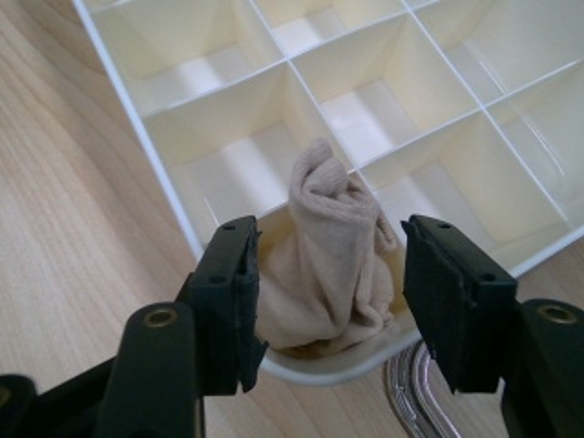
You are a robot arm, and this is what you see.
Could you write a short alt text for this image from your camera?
Black gripper fingers around beige fabric in a white divided tray.

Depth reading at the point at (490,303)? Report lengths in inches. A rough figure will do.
3 inches

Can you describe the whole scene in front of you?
A white divided tray sits on a light wood-grain surface, and a bundled piece of beige fabric, which looks like a sock, is in its rounded front compartment. My two black gripper fingers are on either side of the fabric, and the other compartments in view look empty. Part of a shiny, curved metal object lies on the surface beside the tray.

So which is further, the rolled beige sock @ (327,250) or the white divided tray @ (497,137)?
The white divided tray

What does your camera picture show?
It shows my black gripper fingers on either side of a bundled beige cloth item in a compartment of a white divided tray.

